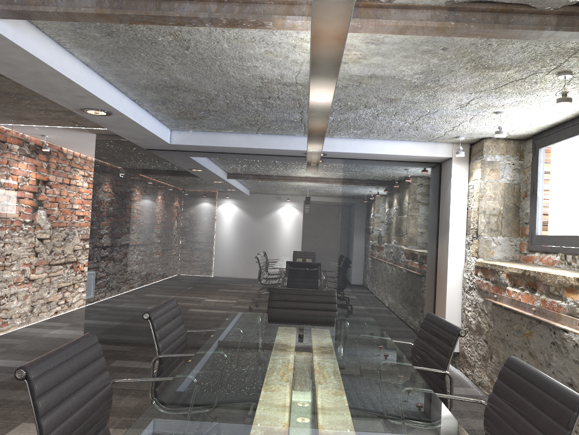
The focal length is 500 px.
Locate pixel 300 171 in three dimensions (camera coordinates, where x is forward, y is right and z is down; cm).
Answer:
(518, 11, -48)

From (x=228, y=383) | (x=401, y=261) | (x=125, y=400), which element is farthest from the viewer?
(x=401, y=261)

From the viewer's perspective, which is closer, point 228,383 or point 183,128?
point 228,383

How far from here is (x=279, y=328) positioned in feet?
8.97

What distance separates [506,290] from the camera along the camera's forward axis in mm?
3645

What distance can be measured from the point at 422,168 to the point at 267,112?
1.98 m

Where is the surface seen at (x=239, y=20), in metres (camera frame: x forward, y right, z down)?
(1.99, -0.20, -0.78)

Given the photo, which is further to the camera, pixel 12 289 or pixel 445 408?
pixel 12 289

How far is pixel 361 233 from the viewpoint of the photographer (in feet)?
16.8

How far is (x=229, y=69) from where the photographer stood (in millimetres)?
2884

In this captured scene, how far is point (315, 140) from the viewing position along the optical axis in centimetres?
211

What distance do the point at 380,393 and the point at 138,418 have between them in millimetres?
789

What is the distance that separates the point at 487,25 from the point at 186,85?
1950mm

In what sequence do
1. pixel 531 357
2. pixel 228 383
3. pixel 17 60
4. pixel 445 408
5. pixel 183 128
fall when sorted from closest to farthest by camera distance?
pixel 445 408 → pixel 228 383 → pixel 17 60 → pixel 531 357 → pixel 183 128

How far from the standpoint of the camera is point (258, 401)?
1550mm

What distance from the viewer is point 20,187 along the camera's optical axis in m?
3.92

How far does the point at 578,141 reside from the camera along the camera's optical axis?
3.56 m

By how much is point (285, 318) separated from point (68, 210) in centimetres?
274

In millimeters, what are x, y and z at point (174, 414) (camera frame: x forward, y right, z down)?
(1412, -324, 553)

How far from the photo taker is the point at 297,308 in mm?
3477

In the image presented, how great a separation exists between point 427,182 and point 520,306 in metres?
1.97

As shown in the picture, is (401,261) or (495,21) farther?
(401,261)

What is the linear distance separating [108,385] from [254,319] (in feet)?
4.03
